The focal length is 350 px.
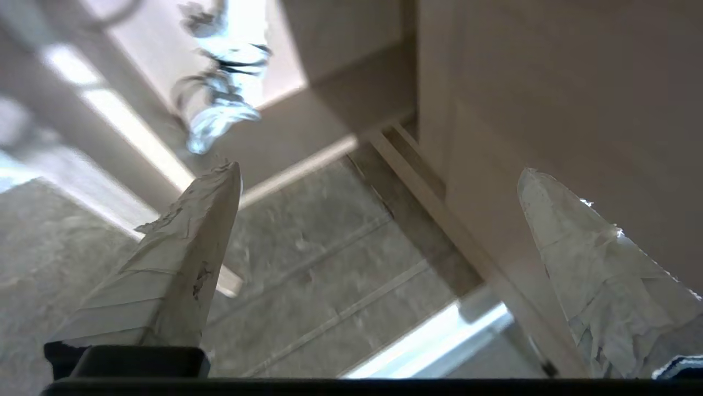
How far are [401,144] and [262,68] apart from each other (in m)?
0.204

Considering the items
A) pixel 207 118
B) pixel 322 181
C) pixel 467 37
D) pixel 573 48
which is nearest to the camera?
pixel 573 48

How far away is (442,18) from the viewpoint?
0.883 ft

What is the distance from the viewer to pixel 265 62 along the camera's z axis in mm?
446

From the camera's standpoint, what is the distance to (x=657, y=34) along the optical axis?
14.5cm

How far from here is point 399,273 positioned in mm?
475

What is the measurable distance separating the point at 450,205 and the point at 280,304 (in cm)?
25.6

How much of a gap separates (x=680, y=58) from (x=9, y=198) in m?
0.963

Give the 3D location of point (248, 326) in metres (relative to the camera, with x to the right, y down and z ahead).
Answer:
(-0.137, 0.166, 0.461)

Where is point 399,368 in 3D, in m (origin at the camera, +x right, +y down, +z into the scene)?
(0.056, 0.202, 0.424)

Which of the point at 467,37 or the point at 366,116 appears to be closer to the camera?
the point at 467,37

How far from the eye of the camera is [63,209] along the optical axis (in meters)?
0.641

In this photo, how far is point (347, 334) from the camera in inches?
17.34

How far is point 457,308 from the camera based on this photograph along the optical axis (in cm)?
44.8

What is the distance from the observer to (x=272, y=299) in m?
0.476

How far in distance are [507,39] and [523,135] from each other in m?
0.068

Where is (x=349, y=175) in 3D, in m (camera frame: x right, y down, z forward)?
(-0.007, -0.039, 0.571)

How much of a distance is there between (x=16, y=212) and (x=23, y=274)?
156 mm

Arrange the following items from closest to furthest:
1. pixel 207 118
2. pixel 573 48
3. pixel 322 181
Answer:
pixel 573 48 → pixel 207 118 → pixel 322 181

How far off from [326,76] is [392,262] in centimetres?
27.7

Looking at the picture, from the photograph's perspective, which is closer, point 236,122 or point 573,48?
point 573,48

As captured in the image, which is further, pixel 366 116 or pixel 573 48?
pixel 366 116

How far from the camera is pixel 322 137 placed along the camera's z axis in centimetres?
44.7
